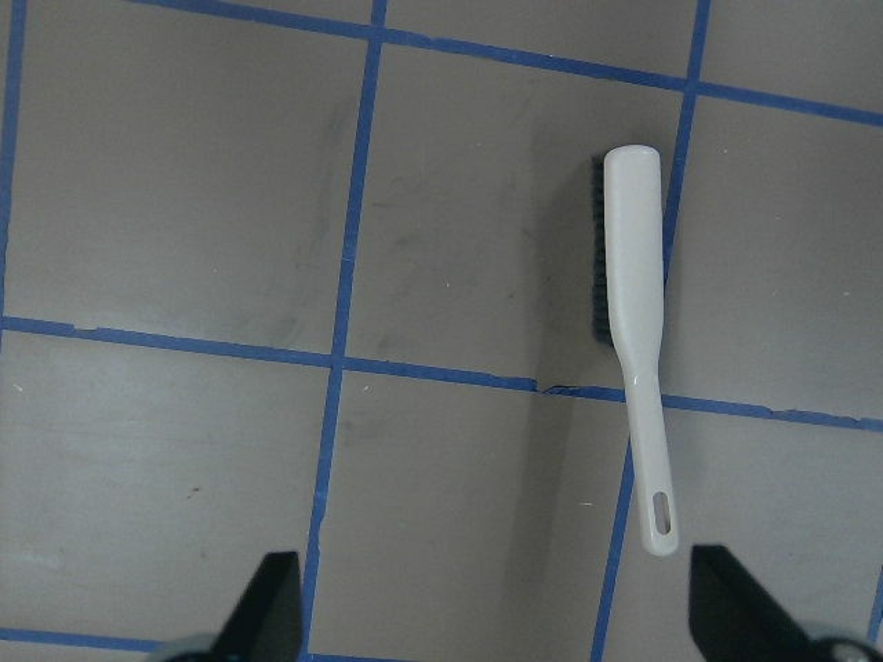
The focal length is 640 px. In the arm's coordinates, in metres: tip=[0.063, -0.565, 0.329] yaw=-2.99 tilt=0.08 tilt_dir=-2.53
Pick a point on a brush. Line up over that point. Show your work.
Brush: at (627, 293)
Going straight down, the gripper lands at: (429, 384)
Gap right in the picture ≈ 0.135 m
Gap up in the picture ≈ 0.066 m
Picture right, in the arm's axes = (cos(yaw), sin(yaw)) = (cos(-2.99), sin(-2.99)) = (-0.989, -0.151)
Picture up, in the arm's axes = (-sin(yaw), cos(yaw)) = (0.151, -0.989)
Move = gap right × picture right + gap up × picture up = 0.135 × (-0.989, -0.151) + 0.066 × (0.151, -0.989) = (-0.124, -0.086) m
New position = tip + move = (0.063, -0.565) + (-0.124, -0.086) = (-0.061, -0.651) m
Distance to move = √((-0.124)² + (-0.086)²) = 0.151 m
Lined up before the move (within 0.02 m)? 0.151 ≥ 0.02, so no
